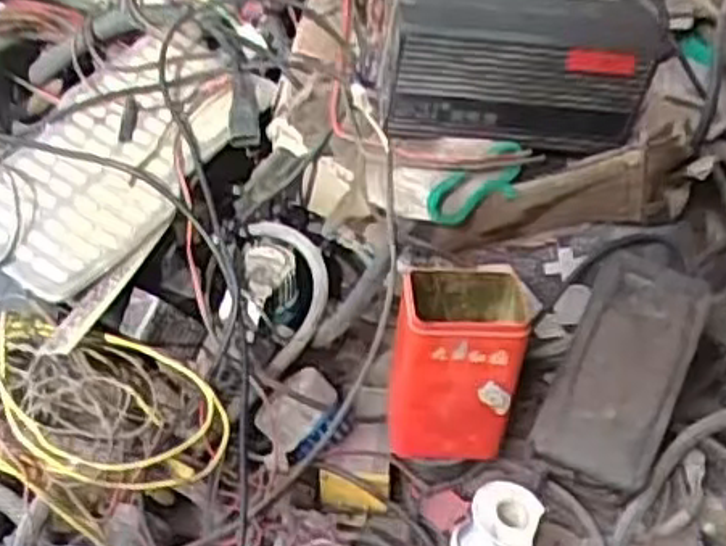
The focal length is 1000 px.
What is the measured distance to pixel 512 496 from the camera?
0.729 metres

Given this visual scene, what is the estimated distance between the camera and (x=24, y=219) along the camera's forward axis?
2.407 ft

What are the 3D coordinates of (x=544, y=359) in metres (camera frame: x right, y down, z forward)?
(0.165, 0.079, 0.919)

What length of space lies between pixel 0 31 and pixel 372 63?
323mm

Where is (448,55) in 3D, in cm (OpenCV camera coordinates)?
(6.2, -15.8, 73.9)

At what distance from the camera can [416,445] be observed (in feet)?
2.609

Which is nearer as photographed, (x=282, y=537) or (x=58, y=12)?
(x=282, y=537)

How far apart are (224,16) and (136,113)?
12.3cm

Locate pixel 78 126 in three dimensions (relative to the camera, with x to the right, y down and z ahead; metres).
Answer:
(-0.230, -0.118, 0.798)

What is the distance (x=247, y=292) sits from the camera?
2.606 feet

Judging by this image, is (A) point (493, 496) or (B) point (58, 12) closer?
(A) point (493, 496)

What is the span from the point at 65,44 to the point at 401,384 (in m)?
0.405

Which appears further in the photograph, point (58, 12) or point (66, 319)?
point (58, 12)

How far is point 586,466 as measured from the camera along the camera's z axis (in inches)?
30.28

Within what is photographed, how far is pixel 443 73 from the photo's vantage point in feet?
2.465

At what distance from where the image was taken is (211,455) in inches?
29.77

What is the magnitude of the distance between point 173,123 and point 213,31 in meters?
0.108

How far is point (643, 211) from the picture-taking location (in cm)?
86.1

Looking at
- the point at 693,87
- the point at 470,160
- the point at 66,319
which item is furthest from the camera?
the point at 693,87

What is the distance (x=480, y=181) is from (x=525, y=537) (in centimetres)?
26.5

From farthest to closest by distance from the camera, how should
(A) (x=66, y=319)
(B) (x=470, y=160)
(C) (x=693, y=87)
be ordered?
(C) (x=693, y=87) > (B) (x=470, y=160) > (A) (x=66, y=319)

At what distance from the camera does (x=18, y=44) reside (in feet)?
2.826

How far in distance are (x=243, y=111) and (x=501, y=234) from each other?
23.7cm
